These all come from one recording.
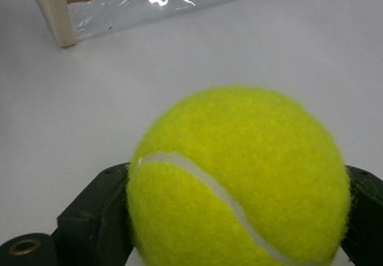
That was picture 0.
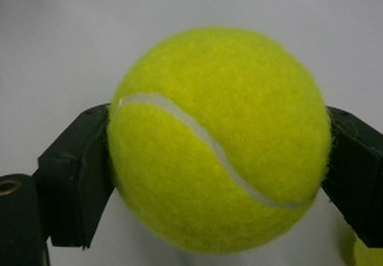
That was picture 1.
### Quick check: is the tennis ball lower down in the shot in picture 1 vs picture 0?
no

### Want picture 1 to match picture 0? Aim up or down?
up

